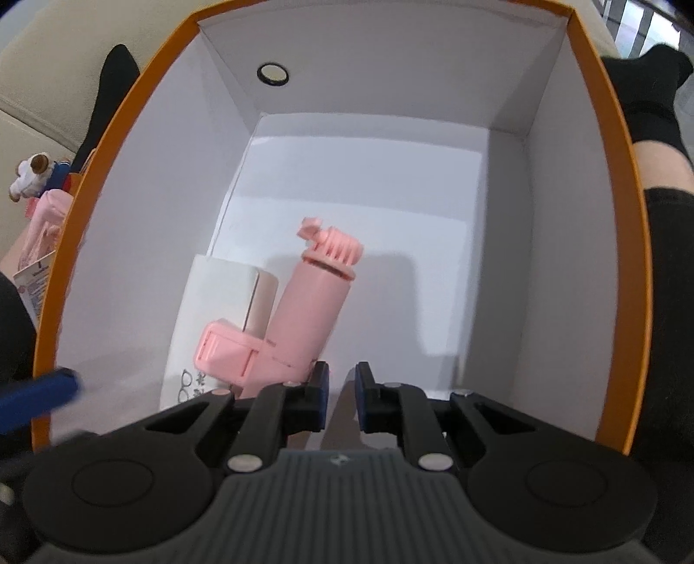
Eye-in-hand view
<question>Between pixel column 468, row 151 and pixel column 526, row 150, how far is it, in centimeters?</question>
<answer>5 centimeters</answer>
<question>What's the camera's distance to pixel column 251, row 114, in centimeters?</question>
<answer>24 centimeters</answer>
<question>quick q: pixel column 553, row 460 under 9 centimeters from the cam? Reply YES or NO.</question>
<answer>YES</answer>
